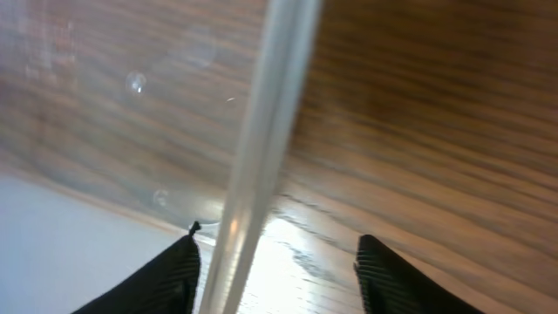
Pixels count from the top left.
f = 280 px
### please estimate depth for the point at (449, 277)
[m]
around 0.147 m

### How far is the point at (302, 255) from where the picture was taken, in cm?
around 16.0 cm

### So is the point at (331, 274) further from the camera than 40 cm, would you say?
no

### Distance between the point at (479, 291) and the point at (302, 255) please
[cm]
around 9.3 cm

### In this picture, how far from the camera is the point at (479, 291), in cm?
around 14.5 cm

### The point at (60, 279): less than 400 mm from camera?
yes

